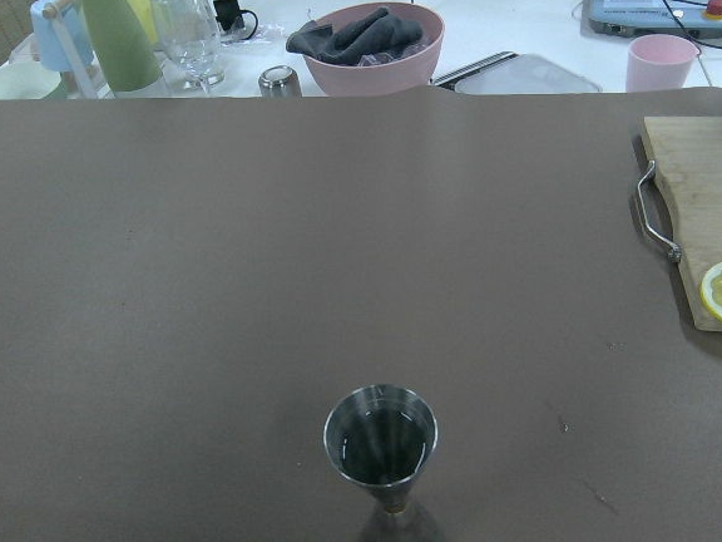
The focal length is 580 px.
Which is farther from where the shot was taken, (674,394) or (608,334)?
(608,334)

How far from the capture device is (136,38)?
73.2 cm

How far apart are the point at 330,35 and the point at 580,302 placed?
0.551 meters

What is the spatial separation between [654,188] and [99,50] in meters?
0.658

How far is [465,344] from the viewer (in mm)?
407

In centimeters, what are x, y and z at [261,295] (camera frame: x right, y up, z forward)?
(-7.9, -1.9, 46.3)

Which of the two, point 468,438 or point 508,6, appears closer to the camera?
point 468,438

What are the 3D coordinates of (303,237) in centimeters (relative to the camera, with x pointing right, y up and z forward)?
(-4.9, 2.9, 50.3)

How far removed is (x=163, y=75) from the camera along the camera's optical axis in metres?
0.786

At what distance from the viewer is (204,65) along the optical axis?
30.25 inches

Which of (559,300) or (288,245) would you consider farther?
(288,245)

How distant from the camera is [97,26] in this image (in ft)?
2.317

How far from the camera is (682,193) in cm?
45.9

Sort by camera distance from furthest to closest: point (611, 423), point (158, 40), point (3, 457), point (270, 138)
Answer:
point (158, 40)
point (270, 138)
point (3, 457)
point (611, 423)

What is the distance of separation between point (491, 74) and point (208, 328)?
550 mm

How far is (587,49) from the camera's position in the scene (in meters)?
0.872

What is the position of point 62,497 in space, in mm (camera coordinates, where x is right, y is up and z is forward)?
(-186, -141, 364)

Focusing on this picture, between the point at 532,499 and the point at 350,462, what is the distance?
0.132m

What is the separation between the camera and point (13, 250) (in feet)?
1.766

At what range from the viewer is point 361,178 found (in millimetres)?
550

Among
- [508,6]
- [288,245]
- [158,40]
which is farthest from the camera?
[508,6]

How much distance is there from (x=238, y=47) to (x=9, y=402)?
2.457 feet

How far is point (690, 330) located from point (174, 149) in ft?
1.670
